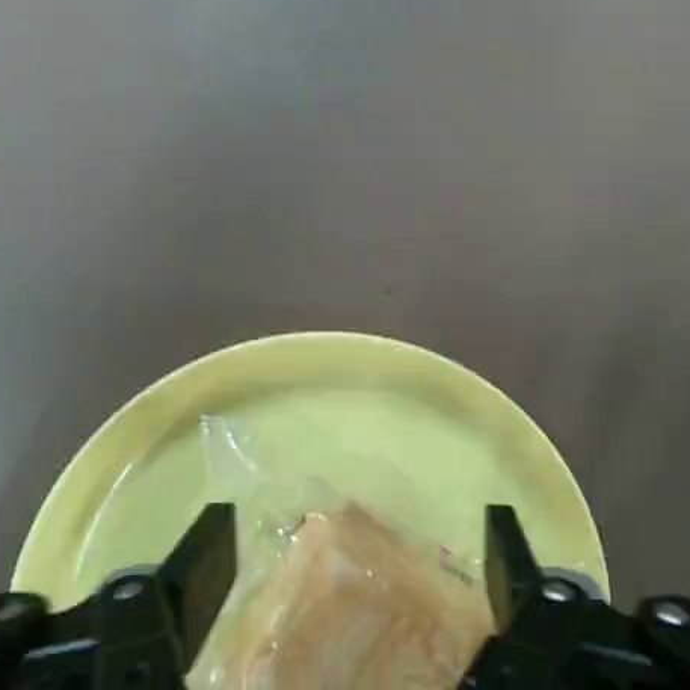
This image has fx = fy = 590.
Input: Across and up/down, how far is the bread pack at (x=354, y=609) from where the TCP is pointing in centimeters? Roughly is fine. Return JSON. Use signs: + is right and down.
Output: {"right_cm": 0, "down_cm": 4}
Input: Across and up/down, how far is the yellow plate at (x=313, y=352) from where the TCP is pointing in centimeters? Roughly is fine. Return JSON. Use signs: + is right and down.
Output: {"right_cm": -2, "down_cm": -4}
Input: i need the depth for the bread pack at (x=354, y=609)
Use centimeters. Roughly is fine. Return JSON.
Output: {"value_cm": 19}
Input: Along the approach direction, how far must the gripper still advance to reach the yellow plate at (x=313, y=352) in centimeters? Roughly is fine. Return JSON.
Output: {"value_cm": 4}
